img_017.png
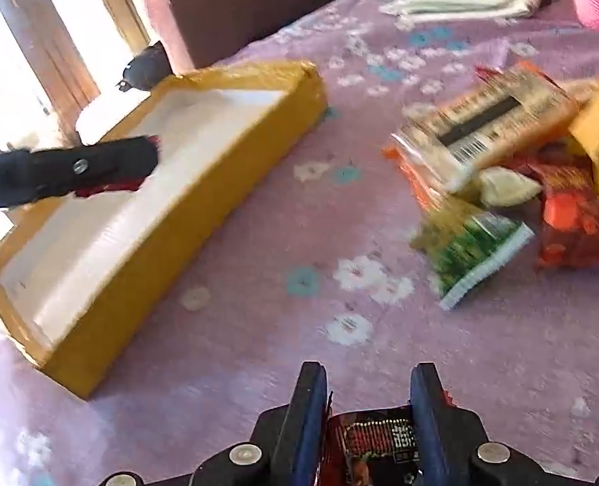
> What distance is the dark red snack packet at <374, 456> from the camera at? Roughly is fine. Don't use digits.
Nine centimetres.
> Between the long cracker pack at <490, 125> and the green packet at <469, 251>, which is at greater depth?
The long cracker pack.
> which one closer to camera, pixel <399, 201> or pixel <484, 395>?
Pixel <484, 395>.
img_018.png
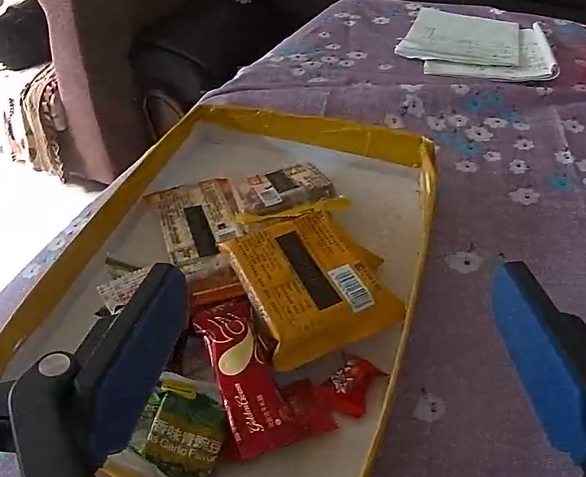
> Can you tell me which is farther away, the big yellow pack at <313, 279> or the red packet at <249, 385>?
The big yellow pack.
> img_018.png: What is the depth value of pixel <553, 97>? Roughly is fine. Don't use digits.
Forty-five centimetres.
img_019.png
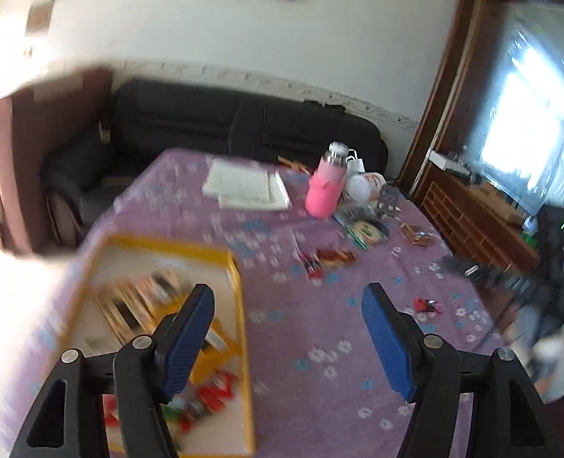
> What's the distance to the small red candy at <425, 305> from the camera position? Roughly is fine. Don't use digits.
Fifty centimetres.
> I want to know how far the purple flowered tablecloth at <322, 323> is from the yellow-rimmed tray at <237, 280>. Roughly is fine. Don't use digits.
Sixteen centimetres.
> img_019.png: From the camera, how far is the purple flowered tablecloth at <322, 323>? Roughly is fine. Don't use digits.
Forty-two centimetres.
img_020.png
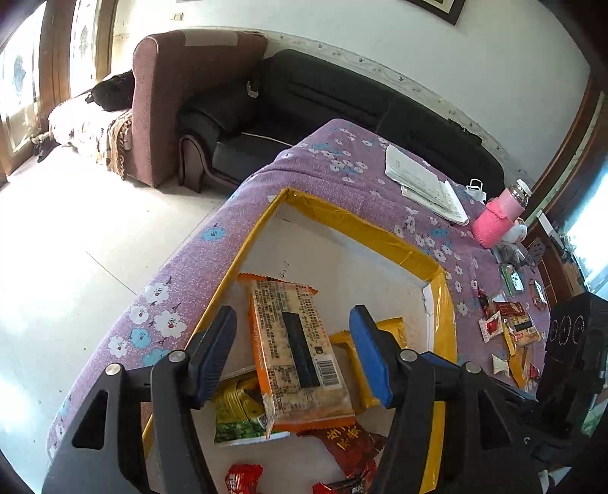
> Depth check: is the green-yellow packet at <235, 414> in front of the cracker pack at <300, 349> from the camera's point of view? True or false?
True.
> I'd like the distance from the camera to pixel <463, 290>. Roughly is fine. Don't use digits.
Thirty centimetres.
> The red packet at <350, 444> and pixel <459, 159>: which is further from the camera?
Pixel <459, 159>.
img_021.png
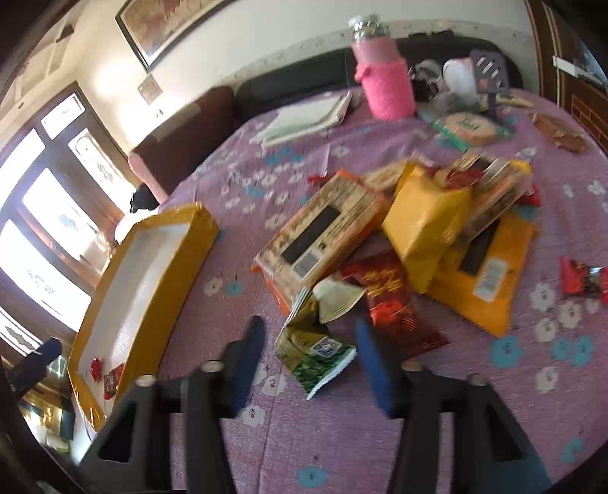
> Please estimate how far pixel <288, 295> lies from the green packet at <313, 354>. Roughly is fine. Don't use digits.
Five centimetres.
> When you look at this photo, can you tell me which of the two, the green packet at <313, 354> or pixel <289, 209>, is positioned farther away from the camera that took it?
Pixel <289, 209>.
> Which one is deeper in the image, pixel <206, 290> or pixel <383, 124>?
Pixel <383, 124>.
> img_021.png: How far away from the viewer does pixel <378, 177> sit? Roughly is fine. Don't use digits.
Twenty-three centimetres.
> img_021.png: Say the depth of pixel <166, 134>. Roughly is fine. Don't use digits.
One hundred six centimetres.
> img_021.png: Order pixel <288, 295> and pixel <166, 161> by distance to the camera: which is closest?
Pixel <288, 295>.
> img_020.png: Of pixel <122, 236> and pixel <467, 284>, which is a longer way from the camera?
Pixel <122, 236>.
